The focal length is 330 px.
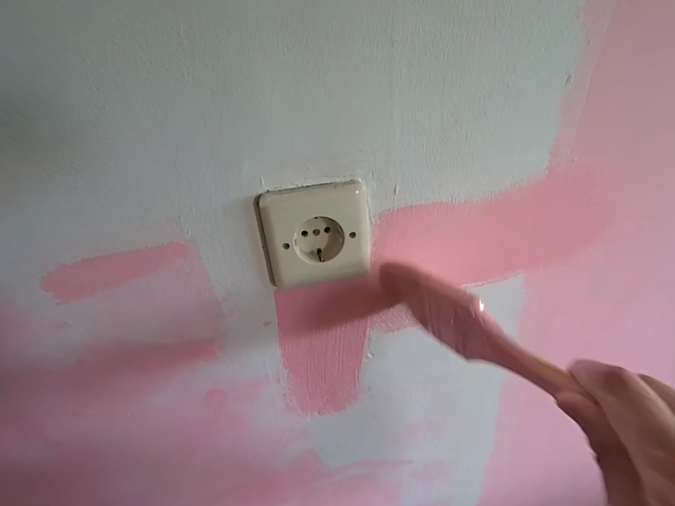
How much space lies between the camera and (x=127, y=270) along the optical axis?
0.243 m

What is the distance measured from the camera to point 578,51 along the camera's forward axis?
9.40 inches

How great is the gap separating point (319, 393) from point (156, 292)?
0.183 meters

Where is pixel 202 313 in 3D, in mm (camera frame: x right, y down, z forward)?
(-110, 49, 271)

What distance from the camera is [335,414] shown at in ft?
1.152

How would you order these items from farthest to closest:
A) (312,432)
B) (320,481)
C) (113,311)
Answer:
(320,481), (312,432), (113,311)

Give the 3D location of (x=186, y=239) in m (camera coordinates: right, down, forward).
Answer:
(-0.110, -0.010, 0.242)

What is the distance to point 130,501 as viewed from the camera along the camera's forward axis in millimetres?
349

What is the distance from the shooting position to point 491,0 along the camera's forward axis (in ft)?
0.705

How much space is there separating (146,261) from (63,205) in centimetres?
7.3

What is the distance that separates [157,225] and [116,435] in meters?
0.233

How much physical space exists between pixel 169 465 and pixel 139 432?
0.054m

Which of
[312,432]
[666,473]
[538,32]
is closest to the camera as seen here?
[666,473]

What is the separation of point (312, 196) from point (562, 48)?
0.678 feet

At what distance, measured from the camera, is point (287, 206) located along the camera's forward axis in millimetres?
236

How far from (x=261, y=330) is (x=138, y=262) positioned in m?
0.110

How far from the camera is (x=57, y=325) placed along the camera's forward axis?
0.254 m

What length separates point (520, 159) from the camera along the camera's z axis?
0.870ft

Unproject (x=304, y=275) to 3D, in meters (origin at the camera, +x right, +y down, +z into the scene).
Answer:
(-0.026, 0.017, 0.261)

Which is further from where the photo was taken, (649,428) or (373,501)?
(373,501)

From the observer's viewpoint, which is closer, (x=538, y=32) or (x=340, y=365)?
(x=538, y=32)

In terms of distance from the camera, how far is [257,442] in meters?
0.352

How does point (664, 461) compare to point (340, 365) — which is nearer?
point (664, 461)
